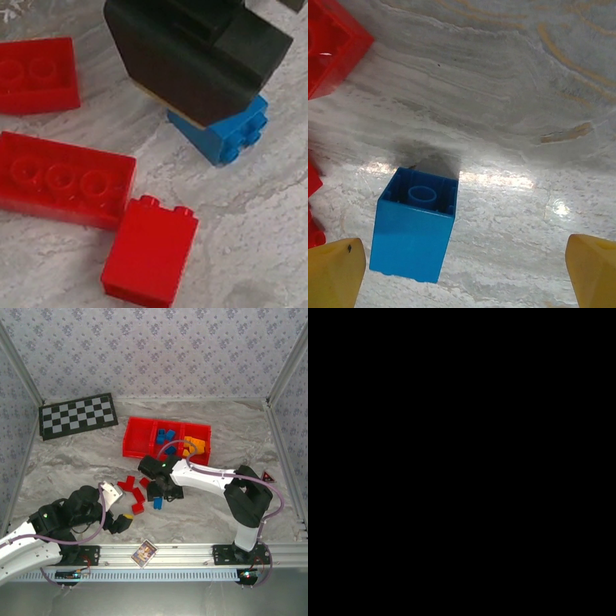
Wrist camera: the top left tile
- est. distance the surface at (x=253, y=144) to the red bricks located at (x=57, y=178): 10.4 cm
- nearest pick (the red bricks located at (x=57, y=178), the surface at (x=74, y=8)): the red bricks located at (x=57, y=178)
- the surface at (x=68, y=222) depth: 26.0 cm
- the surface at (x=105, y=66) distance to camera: 29.8 cm
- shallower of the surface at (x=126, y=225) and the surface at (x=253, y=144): the surface at (x=126, y=225)
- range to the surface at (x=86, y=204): 24.4 cm
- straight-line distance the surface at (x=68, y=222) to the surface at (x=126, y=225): 4.3 cm
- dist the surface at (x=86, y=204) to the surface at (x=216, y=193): 6.7 cm
